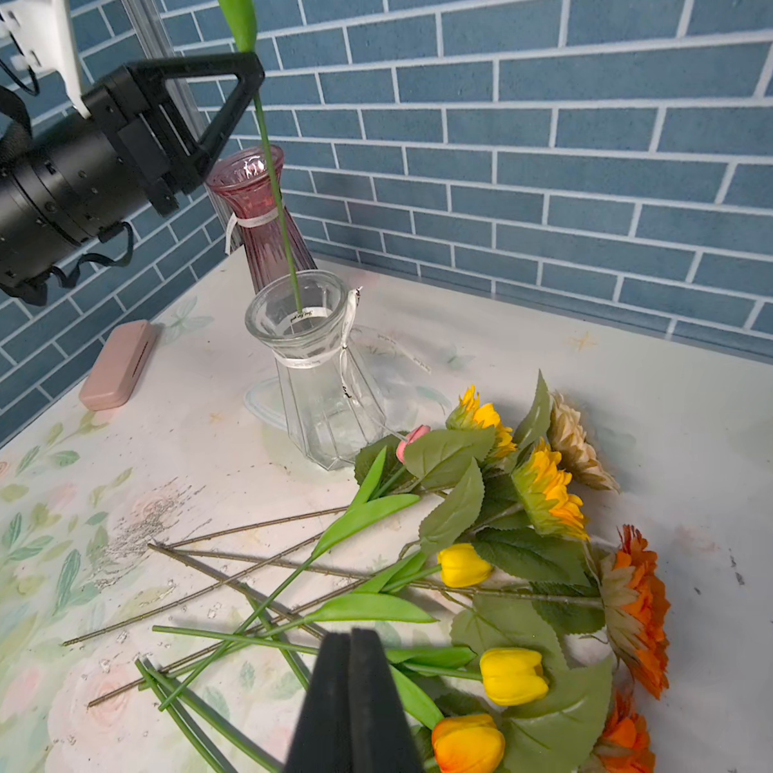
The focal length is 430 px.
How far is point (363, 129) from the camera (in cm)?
57.3
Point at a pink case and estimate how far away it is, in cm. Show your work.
Pixel: (108, 388)
Edge pixels: (95, 410), (144, 320)
Span in pixels = √((144 − 95)² + (410 − 320)²) = 102 px
Physical span ≈ 15.9 cm
Depth = focal length × physical span / span in pixels = 430 × 15.9 / 102 = 67.0 cm
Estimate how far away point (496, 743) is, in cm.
27.7
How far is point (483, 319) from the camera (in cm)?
57.8
